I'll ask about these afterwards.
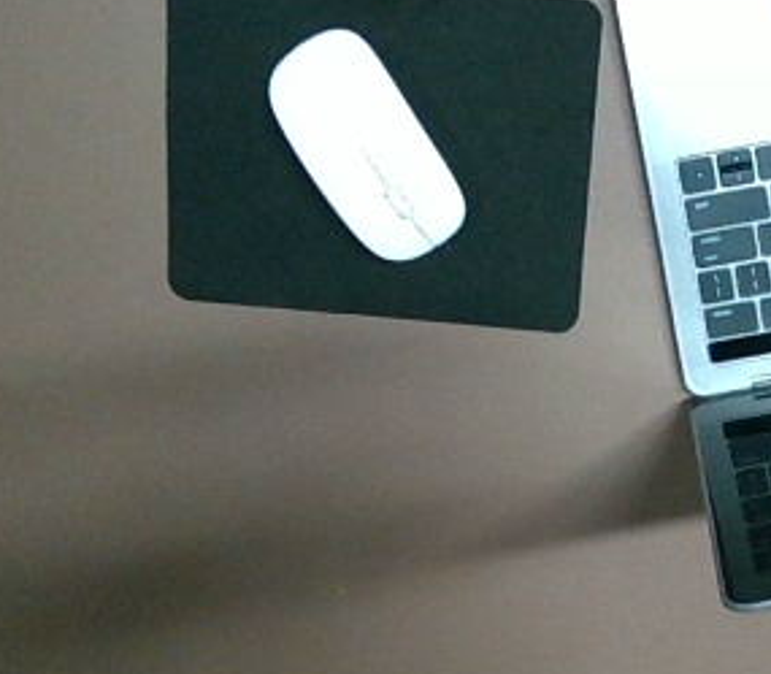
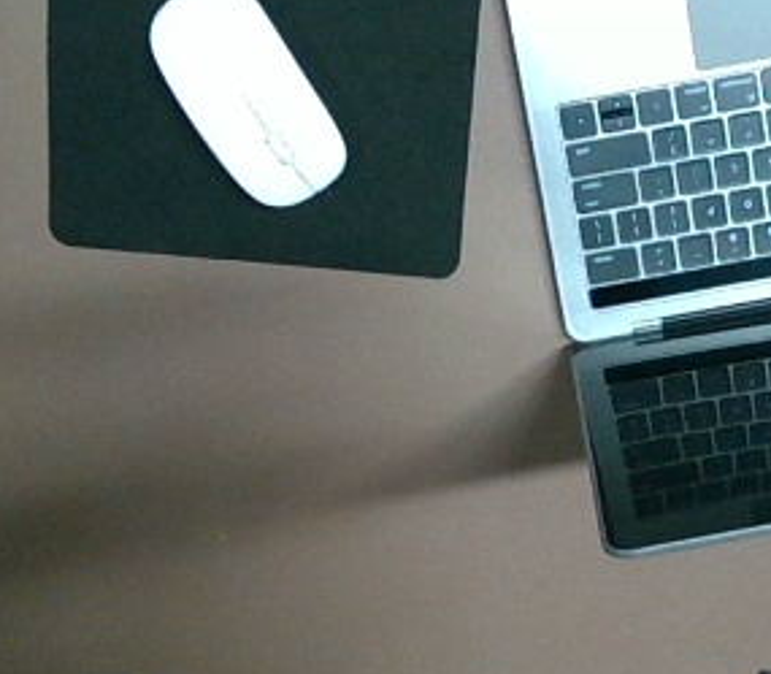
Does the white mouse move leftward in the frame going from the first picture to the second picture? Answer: Yes.
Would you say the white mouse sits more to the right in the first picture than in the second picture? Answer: Yes.
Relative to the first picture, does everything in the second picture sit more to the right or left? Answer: Left.
